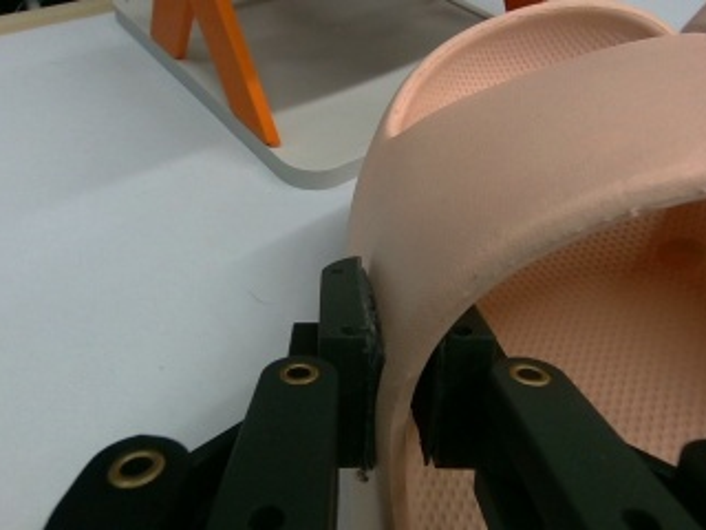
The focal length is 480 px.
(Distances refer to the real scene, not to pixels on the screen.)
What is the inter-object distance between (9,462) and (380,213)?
5.57 inches

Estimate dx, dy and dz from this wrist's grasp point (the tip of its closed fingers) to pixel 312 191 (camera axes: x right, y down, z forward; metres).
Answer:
(-0.028, -0.045, 0.128)

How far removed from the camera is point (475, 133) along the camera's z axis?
0.088 meters

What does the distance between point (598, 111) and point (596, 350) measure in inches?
4.79

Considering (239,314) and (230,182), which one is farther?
(230,182)

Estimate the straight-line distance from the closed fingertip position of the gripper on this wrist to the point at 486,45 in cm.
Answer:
9.0

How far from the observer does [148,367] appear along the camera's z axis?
17.2 cm

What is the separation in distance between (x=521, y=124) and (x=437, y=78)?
7.3 cm

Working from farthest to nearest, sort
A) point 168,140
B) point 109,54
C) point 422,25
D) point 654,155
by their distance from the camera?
point 422,25
point 109,54
point 168,140
point 654,155

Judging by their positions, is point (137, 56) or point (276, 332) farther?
point (137, 56)

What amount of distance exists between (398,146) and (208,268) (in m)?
0.121

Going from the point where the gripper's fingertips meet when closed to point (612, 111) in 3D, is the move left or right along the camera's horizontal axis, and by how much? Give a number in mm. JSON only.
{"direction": "right", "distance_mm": 34}

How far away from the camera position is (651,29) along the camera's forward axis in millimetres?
151

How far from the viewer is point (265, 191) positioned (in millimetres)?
238

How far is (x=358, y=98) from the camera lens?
0.287 m

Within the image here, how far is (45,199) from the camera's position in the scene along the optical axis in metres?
0.223

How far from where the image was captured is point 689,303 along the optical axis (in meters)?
0.173

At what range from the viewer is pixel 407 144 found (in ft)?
0.348

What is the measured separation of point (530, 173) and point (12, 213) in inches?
9.18

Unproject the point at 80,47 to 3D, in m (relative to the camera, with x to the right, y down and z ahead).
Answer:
(-0.185, -0.148, 0.319)

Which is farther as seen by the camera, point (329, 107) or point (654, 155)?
point (329, 107)

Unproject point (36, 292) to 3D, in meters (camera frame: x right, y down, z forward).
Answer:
(-0.127, 0.011, 0.188)

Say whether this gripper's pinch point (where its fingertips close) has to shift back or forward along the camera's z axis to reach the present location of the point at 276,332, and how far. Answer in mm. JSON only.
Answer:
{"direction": "forward", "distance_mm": 72}

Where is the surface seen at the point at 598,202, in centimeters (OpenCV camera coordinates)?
(3.3, -0.9, 6.5)

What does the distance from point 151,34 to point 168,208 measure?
14.8 centimetres

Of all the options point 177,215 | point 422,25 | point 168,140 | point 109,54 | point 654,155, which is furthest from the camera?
point 422,25

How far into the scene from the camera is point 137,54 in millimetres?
318
